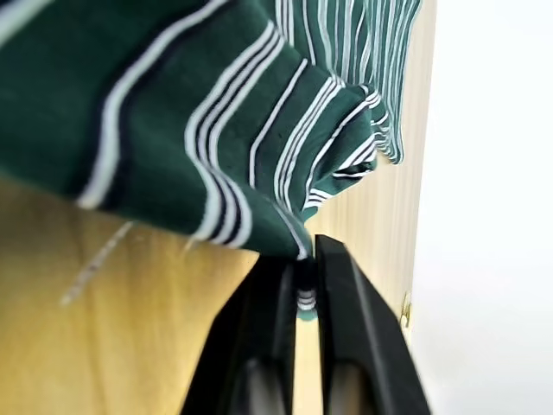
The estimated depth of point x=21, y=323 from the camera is 2.6 inches.
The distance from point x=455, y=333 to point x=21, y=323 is 32.2 inches.
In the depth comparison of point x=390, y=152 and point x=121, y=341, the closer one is point x=121, y=341.
